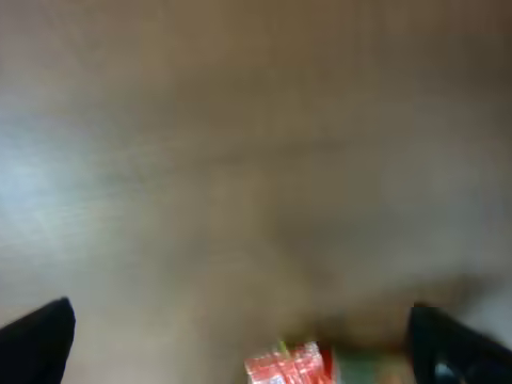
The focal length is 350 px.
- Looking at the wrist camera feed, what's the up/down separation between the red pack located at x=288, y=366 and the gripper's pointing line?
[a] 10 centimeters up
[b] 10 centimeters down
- [b] 10 centimeters down
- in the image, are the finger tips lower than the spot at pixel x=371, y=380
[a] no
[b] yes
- [a] no
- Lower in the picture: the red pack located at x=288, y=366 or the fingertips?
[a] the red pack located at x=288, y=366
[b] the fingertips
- [a] the red pack located at x=288, y=366
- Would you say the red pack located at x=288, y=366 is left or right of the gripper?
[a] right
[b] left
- [a] right
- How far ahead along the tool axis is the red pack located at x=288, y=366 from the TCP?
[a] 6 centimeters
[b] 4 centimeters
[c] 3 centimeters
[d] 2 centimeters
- [a] 6 centimeters
